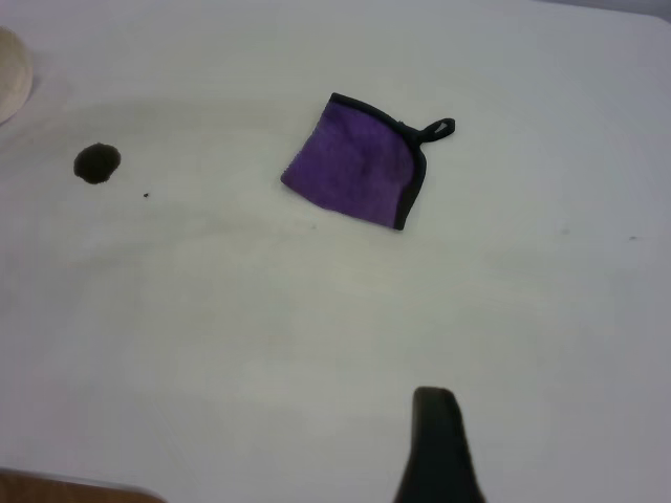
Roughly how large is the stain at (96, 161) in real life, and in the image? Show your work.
Real size ≈ 4.3 cm
Endpoints: (83, 180), (109, 144)
Size in the image = √((109 − 83)² + (180 − 144)²) = 44 px
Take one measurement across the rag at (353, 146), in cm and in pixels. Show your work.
Real size ≈ 11.5 cm
Endpoints: (315, 126), (423, 182)
Size in the image = √((423 − 315)² + (182 − 126)²) = 122 px
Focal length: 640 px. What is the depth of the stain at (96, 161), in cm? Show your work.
Depth = focal length × real size ÷ size in the image = 640 × 4.3 ÷ 44 = 62.5 cm
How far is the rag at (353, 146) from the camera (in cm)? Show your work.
Depth = focal length × real size ÷ size in the image = 640 × 11.5 ÷ 122 = 60.3 cm
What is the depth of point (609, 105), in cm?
64.2
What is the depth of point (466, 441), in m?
0.466
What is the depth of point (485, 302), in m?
0.527
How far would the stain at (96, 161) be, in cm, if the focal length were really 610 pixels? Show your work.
Depth = focal length × real size ÷ size in the image = 610 × 4.3 ÷ 44 = 59.6 cm
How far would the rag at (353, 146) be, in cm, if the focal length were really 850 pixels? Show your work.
Depth = focal length × real size ÷ size in the image = 850 × 11.5 ÷ 122 = 80.1 cm
